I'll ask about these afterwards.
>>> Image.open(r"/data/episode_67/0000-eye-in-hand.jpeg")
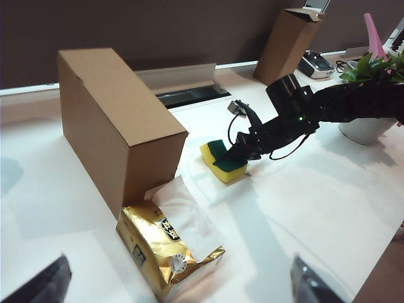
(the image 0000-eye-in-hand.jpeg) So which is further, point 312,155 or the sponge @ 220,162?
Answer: point 312,155
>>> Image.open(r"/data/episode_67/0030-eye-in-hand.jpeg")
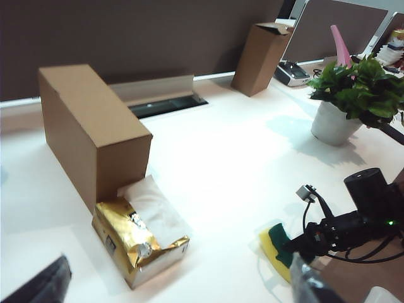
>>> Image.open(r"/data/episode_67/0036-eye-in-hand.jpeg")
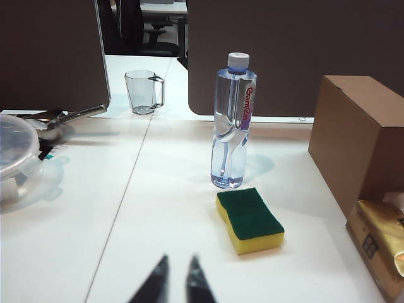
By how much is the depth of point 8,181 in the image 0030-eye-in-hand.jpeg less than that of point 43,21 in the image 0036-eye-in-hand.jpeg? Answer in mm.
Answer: 113 mm
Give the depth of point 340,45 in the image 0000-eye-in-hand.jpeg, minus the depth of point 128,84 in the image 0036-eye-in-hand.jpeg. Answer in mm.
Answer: 810 mm
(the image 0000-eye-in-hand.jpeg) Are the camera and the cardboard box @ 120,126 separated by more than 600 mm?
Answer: no
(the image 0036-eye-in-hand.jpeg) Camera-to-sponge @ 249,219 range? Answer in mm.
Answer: 420 mm
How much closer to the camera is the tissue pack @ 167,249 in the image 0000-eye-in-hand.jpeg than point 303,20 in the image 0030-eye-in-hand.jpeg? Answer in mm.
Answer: 936 mm
